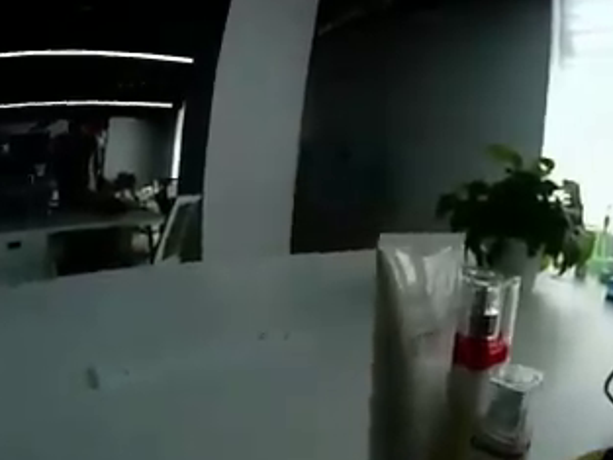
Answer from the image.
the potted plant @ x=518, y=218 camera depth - 836 millimetres
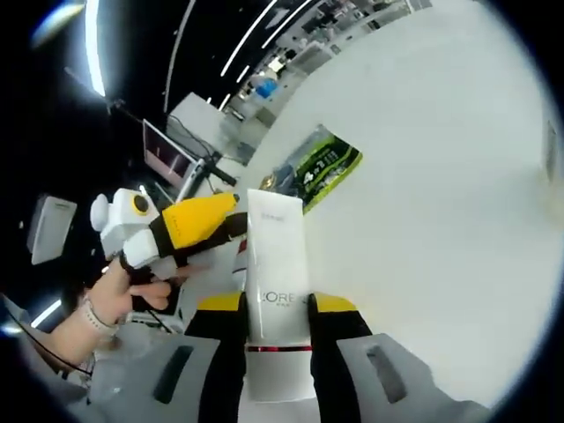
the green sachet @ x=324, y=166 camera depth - 200 millimetres
